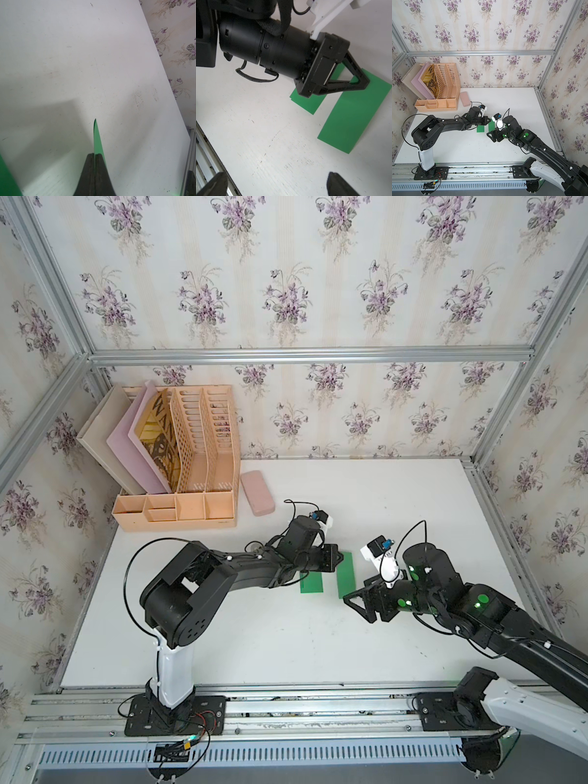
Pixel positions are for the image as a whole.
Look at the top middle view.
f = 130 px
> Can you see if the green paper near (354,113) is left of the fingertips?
no
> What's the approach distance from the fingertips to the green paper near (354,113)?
12.2 cm
